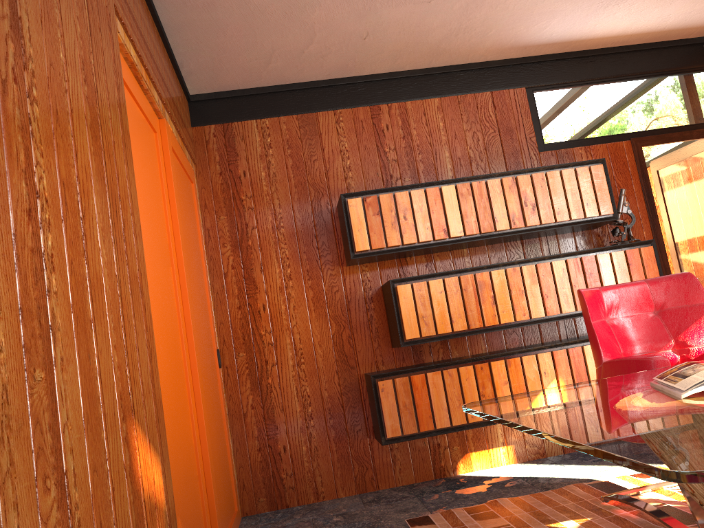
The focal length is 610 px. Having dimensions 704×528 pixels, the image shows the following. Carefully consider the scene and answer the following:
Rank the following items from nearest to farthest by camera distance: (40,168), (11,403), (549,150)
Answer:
(11,403) < (40,168) < (549,150)

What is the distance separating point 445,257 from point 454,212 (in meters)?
0.39

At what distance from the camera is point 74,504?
1.07 metres

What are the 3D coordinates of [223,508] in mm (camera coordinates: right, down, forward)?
(-623, 1181, 2946)

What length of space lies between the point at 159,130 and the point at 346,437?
204cm

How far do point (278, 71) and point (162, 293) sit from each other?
1.86m

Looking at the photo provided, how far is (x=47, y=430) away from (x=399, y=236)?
2.68 meters

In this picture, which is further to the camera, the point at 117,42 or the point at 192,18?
the point at 192,18

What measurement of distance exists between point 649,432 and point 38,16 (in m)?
1.46

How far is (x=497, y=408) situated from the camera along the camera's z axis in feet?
5.70

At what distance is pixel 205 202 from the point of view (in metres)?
3.77

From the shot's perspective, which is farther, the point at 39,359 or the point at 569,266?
the point at 569,266

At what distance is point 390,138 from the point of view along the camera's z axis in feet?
13.0

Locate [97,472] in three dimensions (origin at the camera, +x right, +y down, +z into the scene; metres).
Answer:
(-0.51, 0.41, 1.21)

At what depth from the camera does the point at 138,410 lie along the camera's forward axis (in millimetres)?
1585

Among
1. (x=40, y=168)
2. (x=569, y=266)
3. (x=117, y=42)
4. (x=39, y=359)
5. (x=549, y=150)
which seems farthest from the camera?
(x=549, y=150)

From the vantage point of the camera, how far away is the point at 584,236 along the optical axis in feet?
13.1

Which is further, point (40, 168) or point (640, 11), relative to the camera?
point (640, 11)

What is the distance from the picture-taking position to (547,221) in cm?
363

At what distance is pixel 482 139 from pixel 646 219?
121 centimetres

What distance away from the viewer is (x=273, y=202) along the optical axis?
150 inches

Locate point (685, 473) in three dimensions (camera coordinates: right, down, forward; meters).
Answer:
(0.46, 0.29, 0.85)

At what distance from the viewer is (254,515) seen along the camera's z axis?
11.5ft
